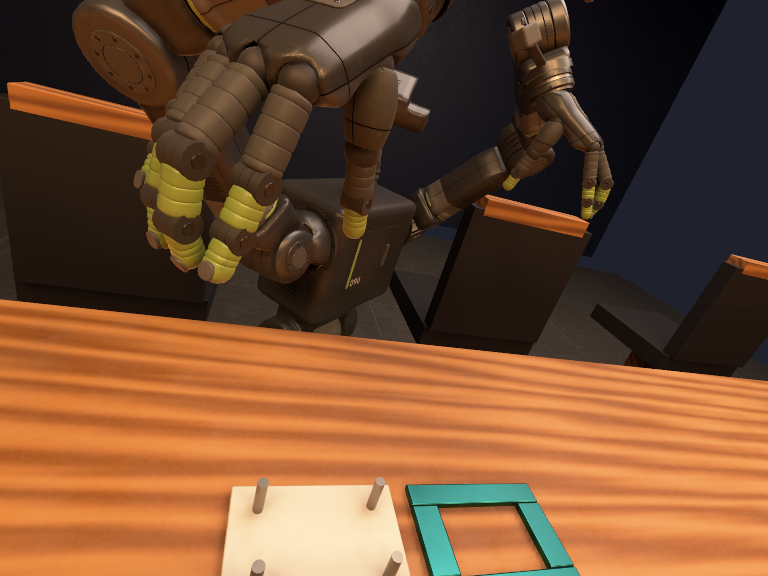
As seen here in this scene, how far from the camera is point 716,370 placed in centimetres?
177.2

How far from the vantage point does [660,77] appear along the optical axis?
5515 millimetres

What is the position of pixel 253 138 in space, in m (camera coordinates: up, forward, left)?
(0.062, 0.167, 0.054)

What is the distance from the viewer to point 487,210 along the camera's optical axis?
45.01 inches

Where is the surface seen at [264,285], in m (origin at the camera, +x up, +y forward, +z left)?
(0.005, 0.816, 0.242)

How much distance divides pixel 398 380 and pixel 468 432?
0.413 feet

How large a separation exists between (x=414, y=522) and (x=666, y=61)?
7.093 metres

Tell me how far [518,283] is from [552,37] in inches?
33.43

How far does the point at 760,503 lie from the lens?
0.586 m

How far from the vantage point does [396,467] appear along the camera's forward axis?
467 mm

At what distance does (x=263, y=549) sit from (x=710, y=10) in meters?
7.580

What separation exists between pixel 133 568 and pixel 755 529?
732 mm

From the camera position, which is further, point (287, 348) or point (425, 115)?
point (425, 115)

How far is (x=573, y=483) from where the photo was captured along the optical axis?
521 mm

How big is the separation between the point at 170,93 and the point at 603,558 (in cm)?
64.9

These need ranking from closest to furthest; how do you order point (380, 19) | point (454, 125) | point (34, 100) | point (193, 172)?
point (193, 172)
point (380, 19)
point (34, 100)
point (454, 125)

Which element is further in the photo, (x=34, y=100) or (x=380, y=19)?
(x=34, y=100)

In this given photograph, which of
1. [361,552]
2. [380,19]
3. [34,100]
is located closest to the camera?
[380,19]

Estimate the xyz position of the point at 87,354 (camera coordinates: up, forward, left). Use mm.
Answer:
(-81, 493, 363)

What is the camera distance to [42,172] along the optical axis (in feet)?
2.867

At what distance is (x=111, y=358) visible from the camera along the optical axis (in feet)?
1.633

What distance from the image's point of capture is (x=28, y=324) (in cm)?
51.1

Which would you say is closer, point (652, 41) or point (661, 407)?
point (661, 407)
